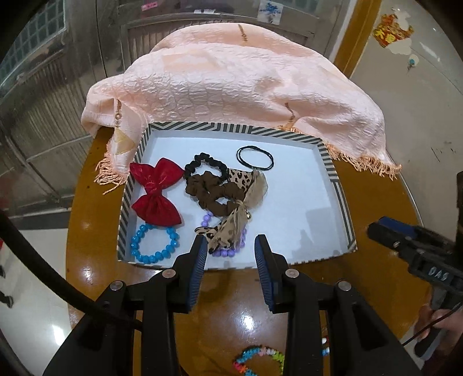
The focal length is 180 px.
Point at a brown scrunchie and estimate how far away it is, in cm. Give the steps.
Position in the image: (205, 187)
Edges: (189, 178), (237, 206)
Span in the image = √((237 - 189)² + (206 - 178)²) = 56 px
Real span ≈ 7.7 cm
Distance = focal length · real span / span in the image = 180 · 7.7 / 56 = 24.8 cm
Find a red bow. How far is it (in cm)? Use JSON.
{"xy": [153, 208], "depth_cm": 21.2}
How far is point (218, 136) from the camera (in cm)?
30.8
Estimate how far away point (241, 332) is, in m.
0.176
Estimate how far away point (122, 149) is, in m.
0.238
